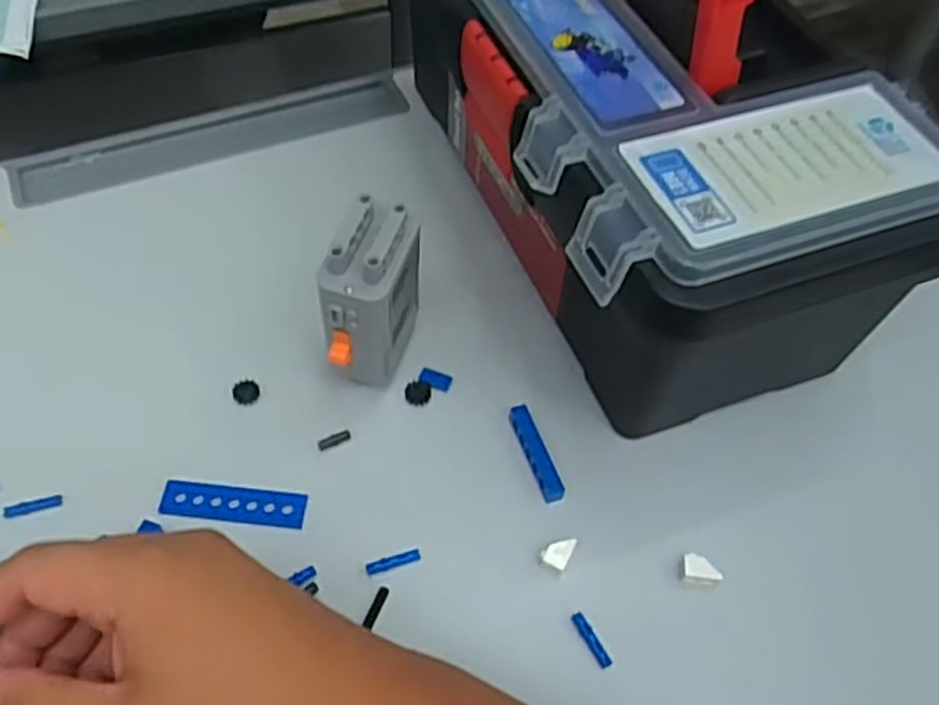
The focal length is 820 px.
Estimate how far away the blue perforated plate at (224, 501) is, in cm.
36.2
